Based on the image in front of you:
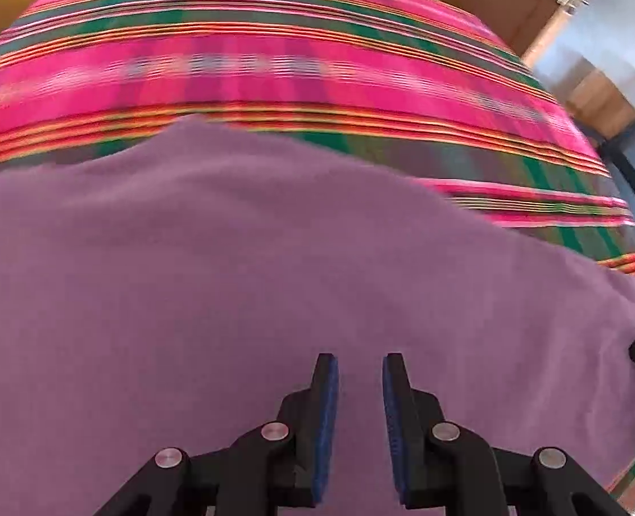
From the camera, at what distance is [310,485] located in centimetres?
6.3

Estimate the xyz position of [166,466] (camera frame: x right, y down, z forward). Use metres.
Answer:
(-0.036, 0.046, 0.065)

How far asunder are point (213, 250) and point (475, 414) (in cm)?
14.4

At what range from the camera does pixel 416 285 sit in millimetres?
169

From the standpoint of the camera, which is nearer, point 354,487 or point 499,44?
point 354,487

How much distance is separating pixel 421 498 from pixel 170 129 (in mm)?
200

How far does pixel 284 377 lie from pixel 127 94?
21.3 cm

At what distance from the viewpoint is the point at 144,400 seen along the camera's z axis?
0.118 metres

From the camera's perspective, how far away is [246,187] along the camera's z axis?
0.552ft

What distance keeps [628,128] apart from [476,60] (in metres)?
0.858

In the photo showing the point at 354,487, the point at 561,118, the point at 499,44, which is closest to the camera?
the point at 354,487

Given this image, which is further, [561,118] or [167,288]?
[561,118]

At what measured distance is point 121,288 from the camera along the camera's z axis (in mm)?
133

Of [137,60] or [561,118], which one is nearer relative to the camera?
[137,60]

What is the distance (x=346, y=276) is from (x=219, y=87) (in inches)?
6.49

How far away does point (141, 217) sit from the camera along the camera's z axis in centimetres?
14.5

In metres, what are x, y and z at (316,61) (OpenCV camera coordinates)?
(-0.005, -0.167, 0.265)

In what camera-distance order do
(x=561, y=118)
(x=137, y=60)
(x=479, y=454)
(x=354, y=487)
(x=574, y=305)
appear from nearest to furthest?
(x=479, y=454), (x=354, y=487), (x=574, y=305), (x=137, y=60), (x=561, y=118)

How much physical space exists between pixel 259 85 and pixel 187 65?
0.063m

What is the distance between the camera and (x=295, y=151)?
0.182 metres

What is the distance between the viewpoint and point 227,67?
0.235 meters

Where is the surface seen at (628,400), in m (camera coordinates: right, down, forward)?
(0.229, 0.106, 0.169)

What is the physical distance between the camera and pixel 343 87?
25.4 cm
